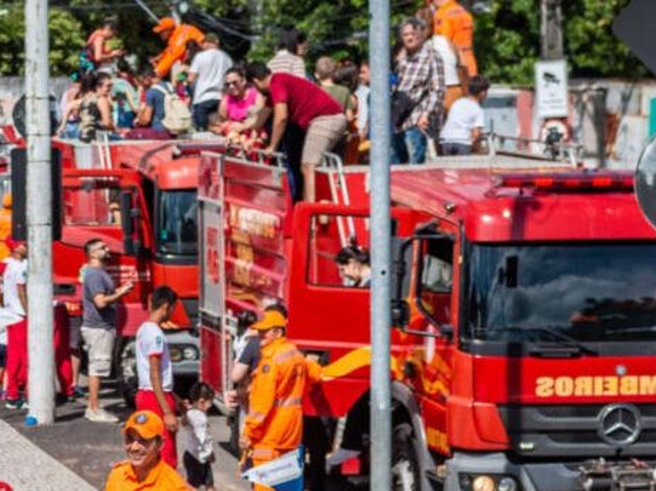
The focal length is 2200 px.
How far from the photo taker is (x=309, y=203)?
1766cm

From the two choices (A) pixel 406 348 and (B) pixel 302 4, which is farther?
(B) pixel 302 4

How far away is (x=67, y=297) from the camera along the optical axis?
25.3 meters

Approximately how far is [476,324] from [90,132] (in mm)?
13138

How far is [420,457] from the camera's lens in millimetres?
15838

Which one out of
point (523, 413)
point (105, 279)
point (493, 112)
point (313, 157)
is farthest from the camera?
point (493, 112)

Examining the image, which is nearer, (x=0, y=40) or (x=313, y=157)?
(x=313, y=157)

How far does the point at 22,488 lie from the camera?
18.6 meters

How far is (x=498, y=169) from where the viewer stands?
17971mm

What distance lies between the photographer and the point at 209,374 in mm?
21311

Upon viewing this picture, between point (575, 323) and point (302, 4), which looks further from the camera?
point (302, 4)

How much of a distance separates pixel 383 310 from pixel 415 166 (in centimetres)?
488

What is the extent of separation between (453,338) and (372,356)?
211 cm

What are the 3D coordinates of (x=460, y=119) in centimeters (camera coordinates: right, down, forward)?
(124, -118, 2066)

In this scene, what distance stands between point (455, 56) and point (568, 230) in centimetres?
583

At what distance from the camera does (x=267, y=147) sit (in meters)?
19.1

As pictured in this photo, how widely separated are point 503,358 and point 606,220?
4.15 ft

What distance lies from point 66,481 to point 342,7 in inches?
1643

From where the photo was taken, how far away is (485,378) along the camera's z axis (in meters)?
15.3

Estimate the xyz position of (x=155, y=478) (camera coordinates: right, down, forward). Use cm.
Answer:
(-82, 111, 1044)

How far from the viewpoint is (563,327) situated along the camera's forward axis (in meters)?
15.5

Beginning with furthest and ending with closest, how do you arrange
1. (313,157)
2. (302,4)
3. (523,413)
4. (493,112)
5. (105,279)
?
(302,4)
(493,112)
(105,279)
(313,157)
(523,413)

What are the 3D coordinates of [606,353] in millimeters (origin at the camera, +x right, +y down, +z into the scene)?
(1953, 757, 15447)
